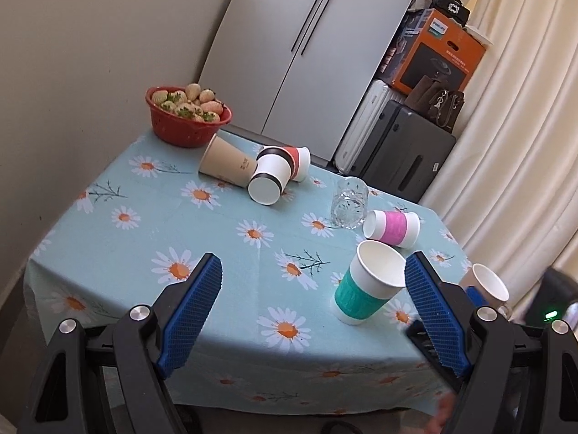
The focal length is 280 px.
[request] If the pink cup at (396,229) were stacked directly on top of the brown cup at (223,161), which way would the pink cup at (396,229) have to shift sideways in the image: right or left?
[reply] left
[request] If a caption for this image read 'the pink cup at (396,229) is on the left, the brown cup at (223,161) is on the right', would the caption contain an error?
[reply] yes
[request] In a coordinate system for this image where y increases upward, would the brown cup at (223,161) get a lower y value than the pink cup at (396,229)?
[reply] no
